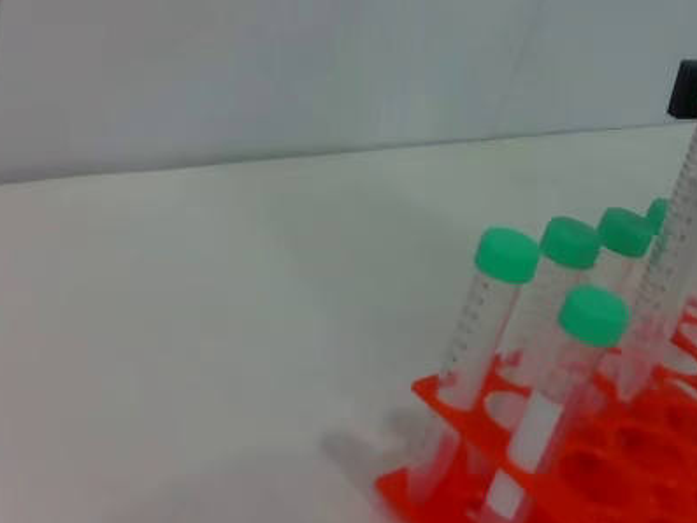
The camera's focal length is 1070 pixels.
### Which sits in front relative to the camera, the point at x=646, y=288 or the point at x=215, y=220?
The point at x=646, y=288

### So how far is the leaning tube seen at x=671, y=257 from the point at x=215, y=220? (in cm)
Approx. 24.7 centimeters

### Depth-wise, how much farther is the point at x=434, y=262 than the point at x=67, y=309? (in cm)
Approx. 13.5 centimeters

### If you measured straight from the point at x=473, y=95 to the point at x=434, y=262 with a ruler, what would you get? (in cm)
Approx. 19.9 centimeters

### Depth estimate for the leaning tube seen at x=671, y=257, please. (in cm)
Approx. 40.2 centimeters

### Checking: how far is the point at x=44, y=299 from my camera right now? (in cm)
Approx. 45.6 centimeters

